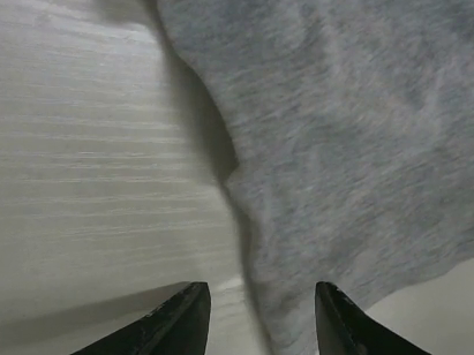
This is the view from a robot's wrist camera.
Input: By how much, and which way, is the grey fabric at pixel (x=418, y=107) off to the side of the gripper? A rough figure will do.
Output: Looks like 6 cm right.
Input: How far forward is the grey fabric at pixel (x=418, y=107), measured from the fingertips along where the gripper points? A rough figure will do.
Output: The grey fabric at pixel (x=418, y=107) is 7 cm ahead.
